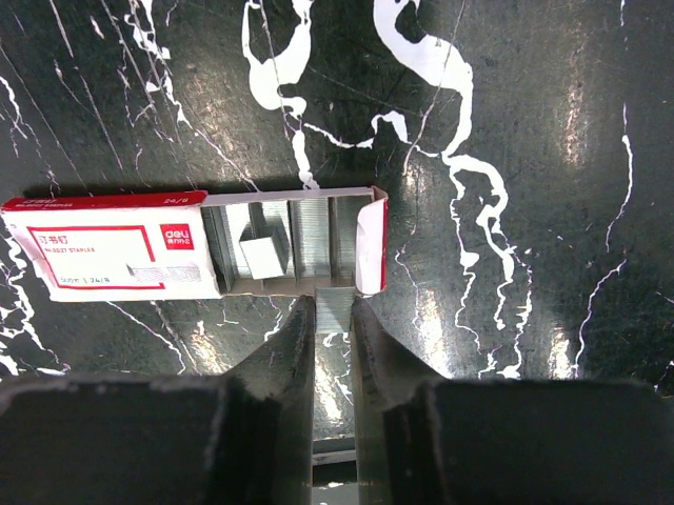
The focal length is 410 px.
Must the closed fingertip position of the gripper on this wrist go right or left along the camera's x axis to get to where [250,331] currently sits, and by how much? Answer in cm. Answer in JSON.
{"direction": "left", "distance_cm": 3.8}

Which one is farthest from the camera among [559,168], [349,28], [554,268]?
[554,268]

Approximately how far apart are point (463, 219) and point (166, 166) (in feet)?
0.340

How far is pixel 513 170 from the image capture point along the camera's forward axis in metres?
0.136

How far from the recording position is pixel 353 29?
0.374ft

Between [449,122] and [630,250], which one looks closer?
[449,122]

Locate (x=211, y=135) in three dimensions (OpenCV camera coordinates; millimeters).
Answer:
(-41, -39, 131)

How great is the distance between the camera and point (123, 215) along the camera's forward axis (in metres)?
0.135

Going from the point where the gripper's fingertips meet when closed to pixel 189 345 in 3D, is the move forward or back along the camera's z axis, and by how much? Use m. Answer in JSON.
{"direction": "forward", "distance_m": 0.035}

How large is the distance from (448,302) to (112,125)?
136 mm

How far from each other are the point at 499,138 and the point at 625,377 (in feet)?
0.456

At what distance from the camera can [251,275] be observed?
15.6 centimetres

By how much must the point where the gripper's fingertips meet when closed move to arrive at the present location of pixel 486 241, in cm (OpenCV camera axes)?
(5.5, -2.5, 0.2)

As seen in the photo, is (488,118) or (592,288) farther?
(592,288)

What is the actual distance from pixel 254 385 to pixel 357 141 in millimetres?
85

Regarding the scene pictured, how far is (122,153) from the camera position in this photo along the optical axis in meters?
0.135

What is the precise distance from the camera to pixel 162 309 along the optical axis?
6.79 inches

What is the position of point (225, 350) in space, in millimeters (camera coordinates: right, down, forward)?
(-52, 42, 185)

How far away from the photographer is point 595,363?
186 millimetres

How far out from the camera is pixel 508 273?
0.521ft

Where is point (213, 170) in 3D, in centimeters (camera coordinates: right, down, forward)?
(-4.3, -2.9, 13.8)

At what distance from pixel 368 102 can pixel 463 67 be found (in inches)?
1.15

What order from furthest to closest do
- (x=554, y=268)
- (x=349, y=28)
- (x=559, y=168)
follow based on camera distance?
(x=554, y=268), (x=559, y=168), (x=349, y=28)

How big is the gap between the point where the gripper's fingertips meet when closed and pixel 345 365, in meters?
0.050

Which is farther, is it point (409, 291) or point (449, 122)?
point (409, 291)

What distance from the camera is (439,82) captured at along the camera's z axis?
4.77 inches

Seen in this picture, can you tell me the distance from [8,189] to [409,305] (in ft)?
0.501
